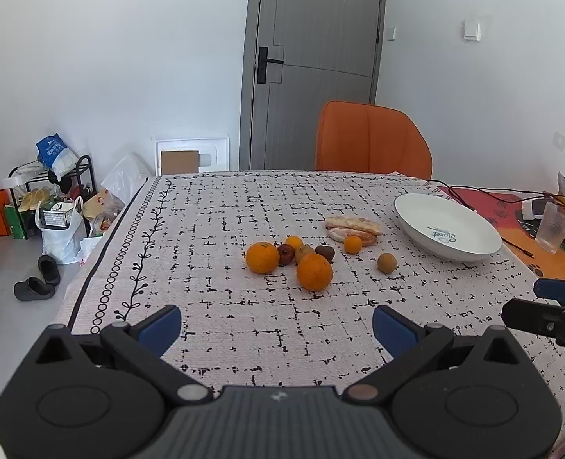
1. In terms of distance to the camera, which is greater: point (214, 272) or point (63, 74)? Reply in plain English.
Seen from the camera, of point (214, 272) and point (63, 74) the further one is point (63, 74).
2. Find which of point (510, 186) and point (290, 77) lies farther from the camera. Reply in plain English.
When point (510, 186) and point (290, 77) are compared by camera distance, the farther is point (290, 77).
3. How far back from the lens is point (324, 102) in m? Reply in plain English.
Point (324, 102) sits 1.74 metres from the camera.
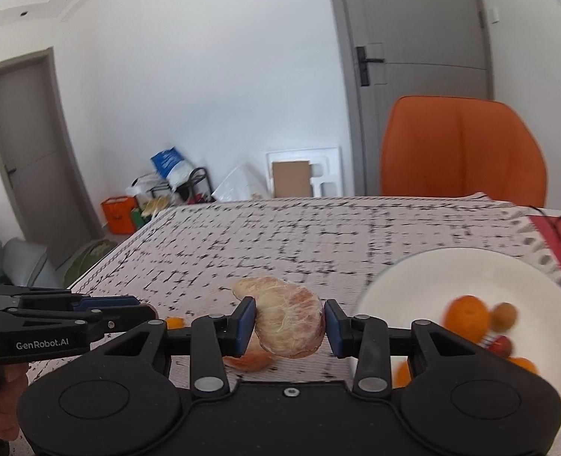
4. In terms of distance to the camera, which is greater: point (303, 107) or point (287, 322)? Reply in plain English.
Seen from the camera, of point (303, 107) and point (287, 322) the further one is point (303, 107).
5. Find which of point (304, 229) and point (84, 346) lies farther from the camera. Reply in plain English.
When point (304, 229) and point (84, 346) are compared by camera distance, the farther is point (304, 229).
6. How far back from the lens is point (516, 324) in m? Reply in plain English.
Point (516, 324) sits 0.16 metres from the camera.
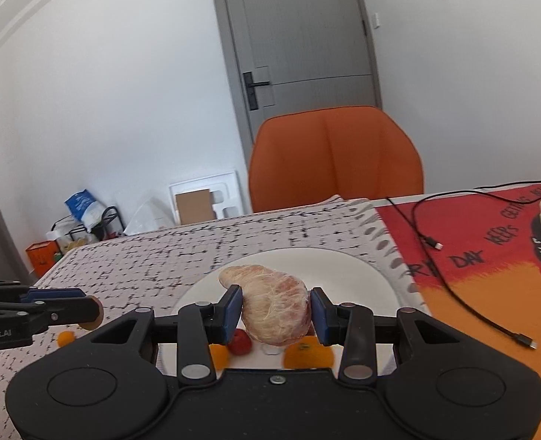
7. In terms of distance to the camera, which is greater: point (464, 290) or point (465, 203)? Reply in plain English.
Seen from the camera, of point (464, 290) and point (465, 203) the further one is point (465, 203).
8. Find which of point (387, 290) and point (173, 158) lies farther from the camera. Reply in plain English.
When point (387, 290) and point (173, 158) are compared by camera distance, the farther is point (173, 158).
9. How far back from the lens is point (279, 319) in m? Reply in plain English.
Point (279, 319) sits 0.12 metres from the camera.
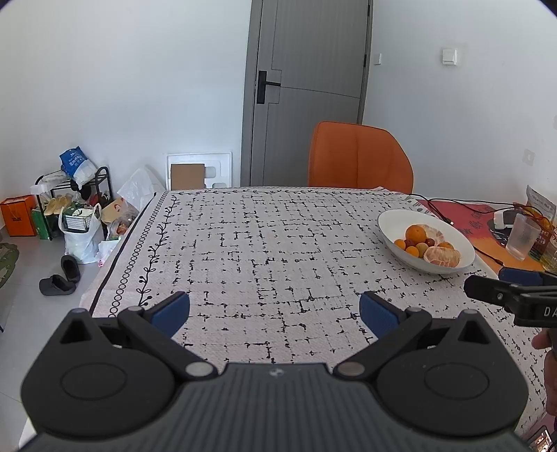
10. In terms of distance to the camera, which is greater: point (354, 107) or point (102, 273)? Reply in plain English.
Seen from the camera, of point (354, 107) and point (102, 273) the further one is point (354, 107).
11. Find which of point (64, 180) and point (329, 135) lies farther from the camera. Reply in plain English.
When point (64, 180) and point (329, 135) are compared by camera distance, the farther is point (64, 180).
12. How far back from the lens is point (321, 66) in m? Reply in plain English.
Point (321, 66) sits 1.53 metres from the camera.
